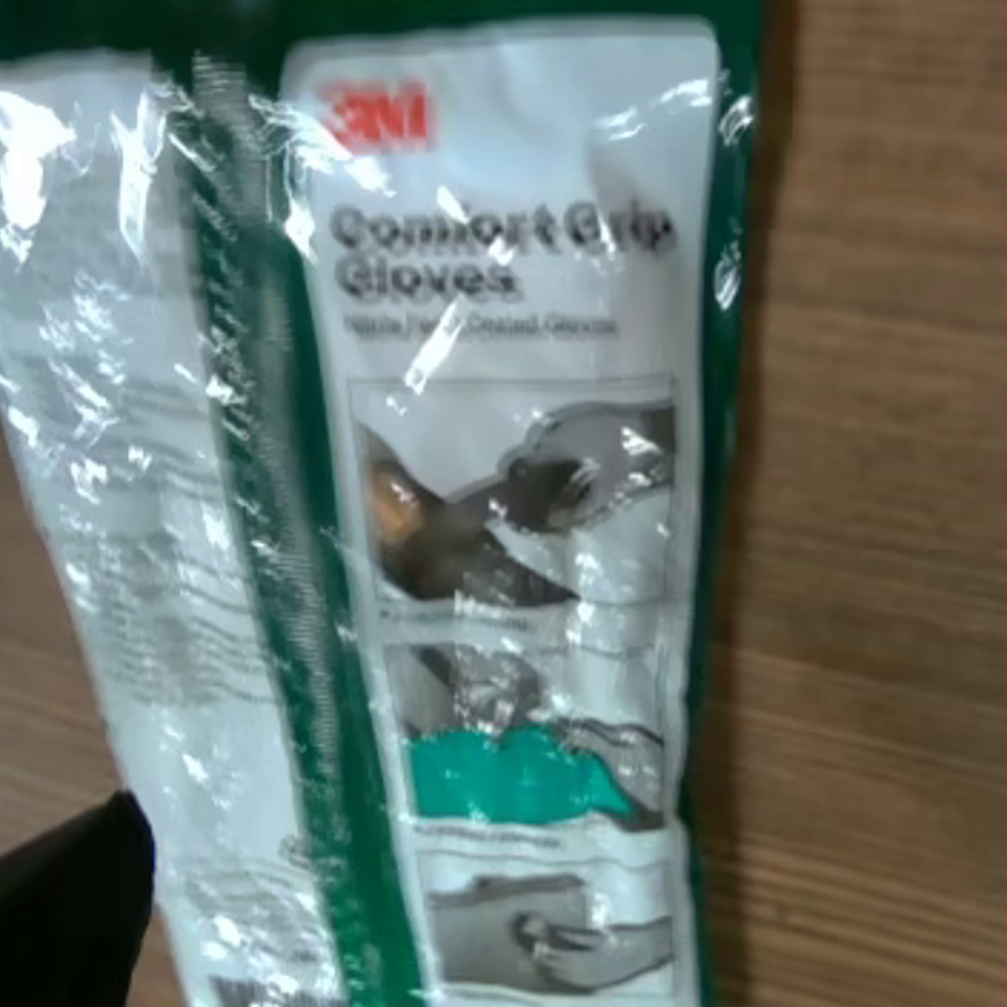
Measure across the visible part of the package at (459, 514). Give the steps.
Physical size ≈ 12.8 cm
Opposite edges: (35, 514), (719, 514)
Size in pixels = 719 - 35 = 684 px
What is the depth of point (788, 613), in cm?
16.9
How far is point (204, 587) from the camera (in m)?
0.172
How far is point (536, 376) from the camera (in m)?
0.140
